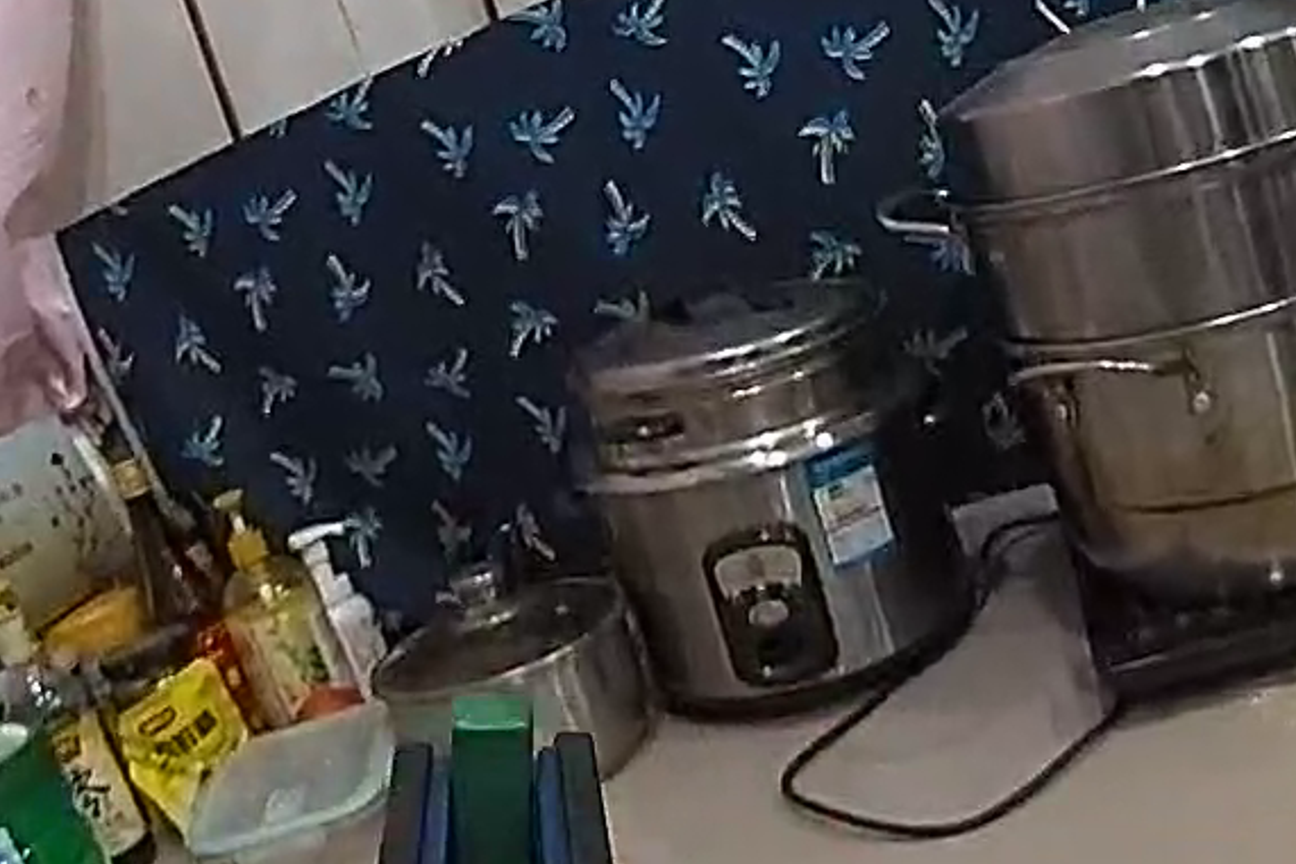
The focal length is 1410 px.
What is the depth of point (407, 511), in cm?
132.6
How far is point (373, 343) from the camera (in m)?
1.26
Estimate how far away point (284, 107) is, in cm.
131.7
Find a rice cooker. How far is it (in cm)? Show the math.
Location: (759, 468)
Endpoints: (607, 531), (934, 464)
Size in the image = sqrt((934 - 607)^2 + (531 - 464)^2) = 334 px
Physical size: about 22.5 cm
Depth = focal length * physical size / size in the image = 1410 * 22.5 / 334 = 95.0 cm
